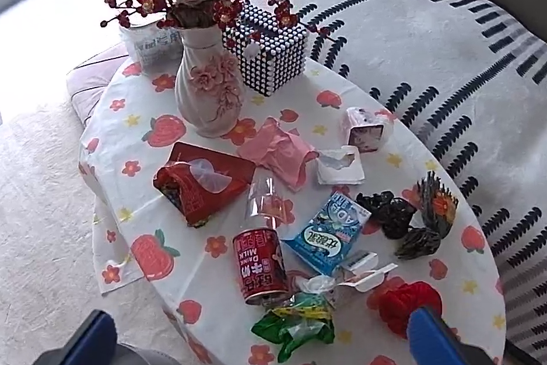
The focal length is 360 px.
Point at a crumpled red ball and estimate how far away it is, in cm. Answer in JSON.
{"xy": [408, 302], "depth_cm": 43.0}
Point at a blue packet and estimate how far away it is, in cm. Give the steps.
Position in the image: (328, 237)
Opposite edges: (314, 216), (350, 251)
Size in the image = √((350 − 314)² + (251 − 216)²) = 50 px
True size ≈ 7.3 cm
Depth = focal length × true size ÷ size in the image = 360 × 7.3 ÷ 50 = 52.6 cm
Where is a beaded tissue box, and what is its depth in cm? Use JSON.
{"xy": [269, 51], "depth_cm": 58.7}
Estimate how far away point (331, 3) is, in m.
0.806
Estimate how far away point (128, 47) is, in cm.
65.9
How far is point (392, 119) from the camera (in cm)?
65.6
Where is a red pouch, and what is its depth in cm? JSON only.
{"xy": [201, 179], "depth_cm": 51.8}
